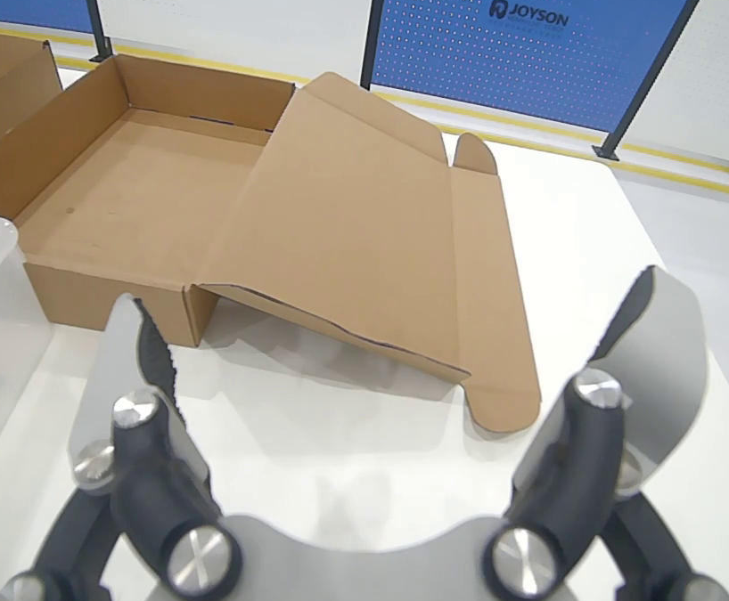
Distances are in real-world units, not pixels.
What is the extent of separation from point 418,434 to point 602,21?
241.6cm

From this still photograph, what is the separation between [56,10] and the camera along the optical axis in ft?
6.928

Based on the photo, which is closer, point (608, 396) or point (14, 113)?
point (608, 396)

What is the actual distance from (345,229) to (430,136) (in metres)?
0.243

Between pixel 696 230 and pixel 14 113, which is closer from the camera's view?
pixel 14 113

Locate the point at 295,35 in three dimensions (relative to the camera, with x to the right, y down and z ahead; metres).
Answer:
(-0.357, -1.372, 2.113)

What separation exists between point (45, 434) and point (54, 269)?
0.339ft

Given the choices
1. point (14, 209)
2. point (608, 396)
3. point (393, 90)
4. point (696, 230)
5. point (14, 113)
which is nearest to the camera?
point (608, 396)

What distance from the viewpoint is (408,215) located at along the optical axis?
405mm

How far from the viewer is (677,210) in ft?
6.620

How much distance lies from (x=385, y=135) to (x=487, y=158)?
13.1 centimetres

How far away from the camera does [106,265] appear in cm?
35.0

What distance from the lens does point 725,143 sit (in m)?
2.235

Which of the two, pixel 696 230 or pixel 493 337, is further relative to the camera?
pixel 696 230

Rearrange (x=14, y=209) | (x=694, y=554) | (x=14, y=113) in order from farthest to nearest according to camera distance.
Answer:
1. (x=14, y=113)
2. (x=14, y=209)
3. (x=694, y=554)

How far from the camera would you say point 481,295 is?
383mm

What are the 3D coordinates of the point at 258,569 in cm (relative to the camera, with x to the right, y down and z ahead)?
(-1.5, 3.7, 6.0)

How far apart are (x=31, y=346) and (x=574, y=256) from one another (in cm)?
48.3

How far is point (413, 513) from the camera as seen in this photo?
26.7 cm

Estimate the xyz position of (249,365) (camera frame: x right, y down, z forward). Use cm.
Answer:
(-8.3, 4.8, 31.5)

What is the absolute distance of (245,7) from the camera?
203.2 cm

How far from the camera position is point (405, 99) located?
2.312 m

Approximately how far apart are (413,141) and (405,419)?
343 mm
